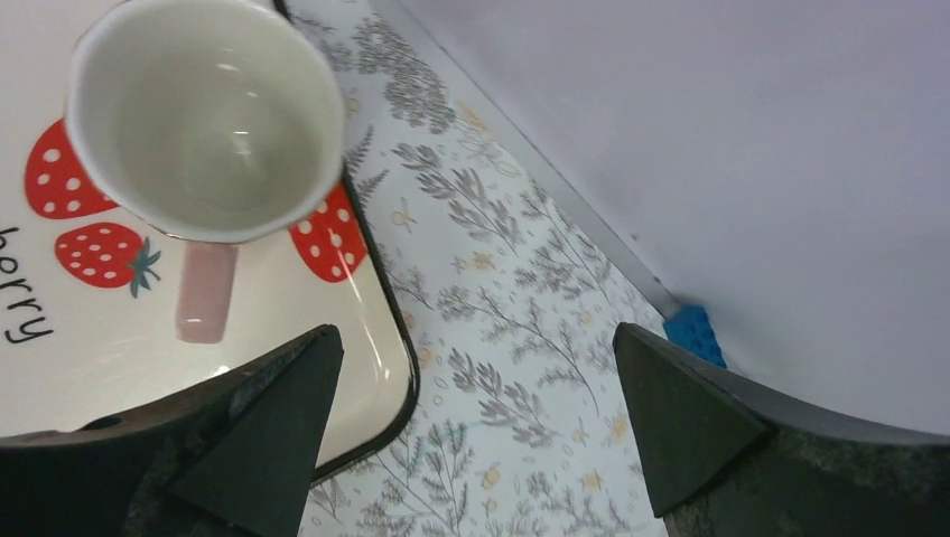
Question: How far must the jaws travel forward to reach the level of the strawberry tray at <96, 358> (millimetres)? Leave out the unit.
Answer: 36

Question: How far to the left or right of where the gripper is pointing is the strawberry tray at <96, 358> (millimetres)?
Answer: left 186

